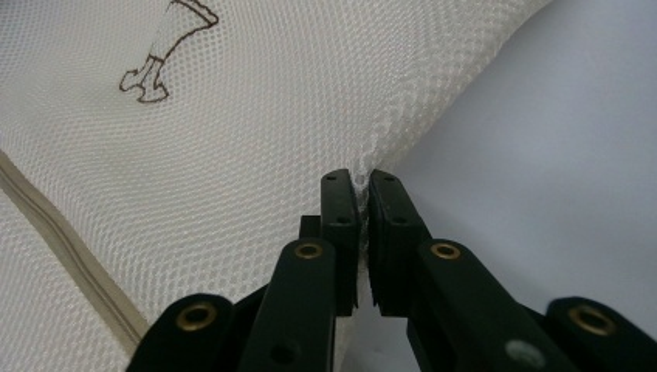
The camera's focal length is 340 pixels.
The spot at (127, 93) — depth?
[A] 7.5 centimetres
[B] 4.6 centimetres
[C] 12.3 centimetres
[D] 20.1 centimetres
D
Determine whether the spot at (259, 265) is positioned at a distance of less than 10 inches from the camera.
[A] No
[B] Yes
B
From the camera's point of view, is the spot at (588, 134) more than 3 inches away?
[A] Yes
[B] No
A
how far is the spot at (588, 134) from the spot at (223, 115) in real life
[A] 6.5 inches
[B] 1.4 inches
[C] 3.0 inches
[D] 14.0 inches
A
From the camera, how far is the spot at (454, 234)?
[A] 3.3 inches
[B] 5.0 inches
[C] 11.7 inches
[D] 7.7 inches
B
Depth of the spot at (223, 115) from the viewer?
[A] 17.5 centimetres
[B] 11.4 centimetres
A
